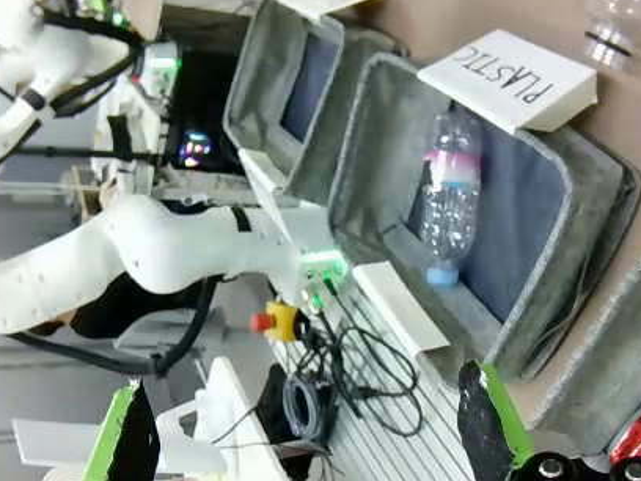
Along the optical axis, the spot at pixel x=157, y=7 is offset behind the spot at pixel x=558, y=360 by 1.22 metres.
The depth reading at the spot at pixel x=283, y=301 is 1.11 metres.
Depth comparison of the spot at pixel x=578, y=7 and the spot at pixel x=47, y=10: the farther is the spot at pixel x=47, y=10.
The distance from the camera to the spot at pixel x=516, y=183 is 0.51 metres.
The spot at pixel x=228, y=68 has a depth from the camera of 1.87 metres.
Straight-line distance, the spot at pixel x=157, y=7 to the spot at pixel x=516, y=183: 1.56 metres.
